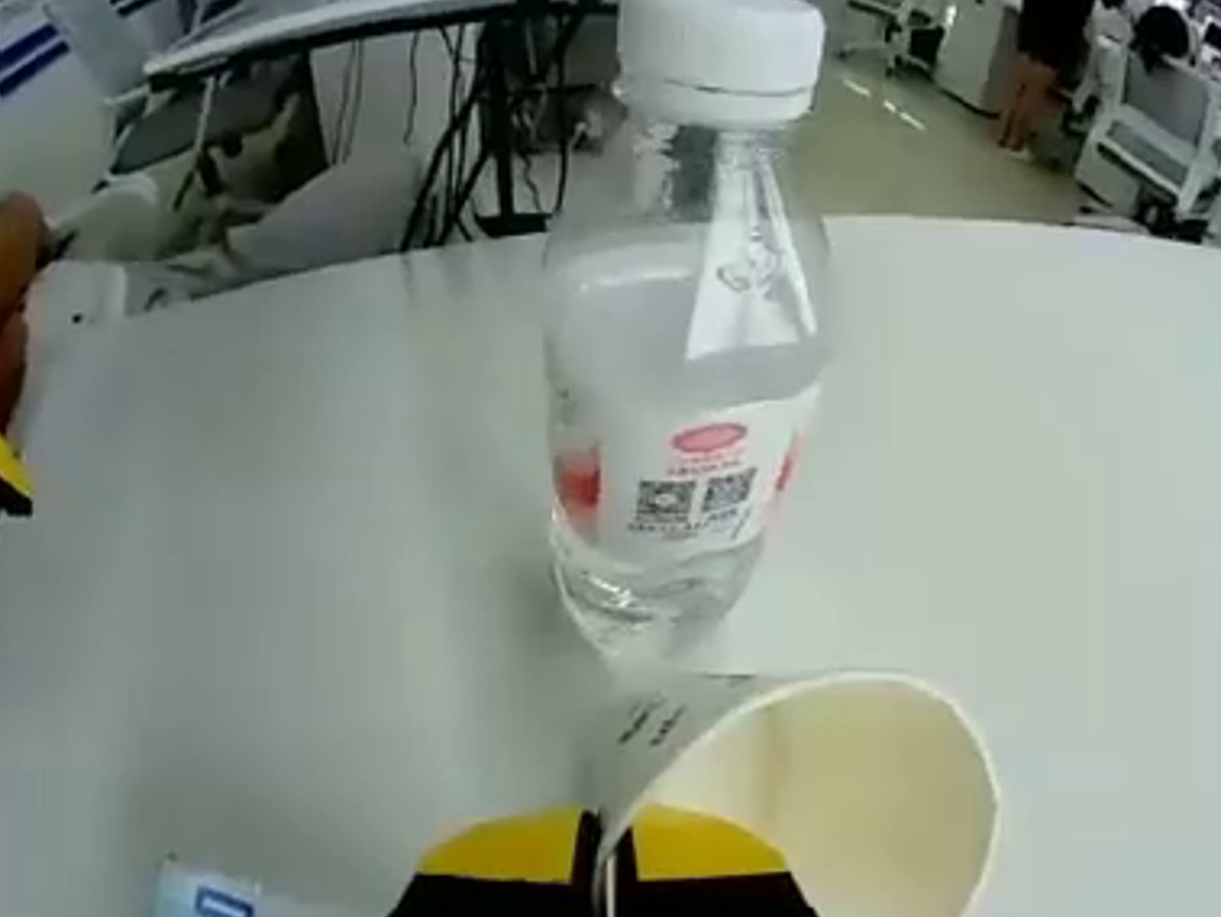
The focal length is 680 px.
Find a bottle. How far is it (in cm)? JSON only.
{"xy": [686, 253], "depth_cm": 10.2}
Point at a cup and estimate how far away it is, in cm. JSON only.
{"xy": [857, 770], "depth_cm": 10.7}
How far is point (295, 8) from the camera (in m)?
0.251
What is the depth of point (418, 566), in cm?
22.2
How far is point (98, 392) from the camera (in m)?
0.277
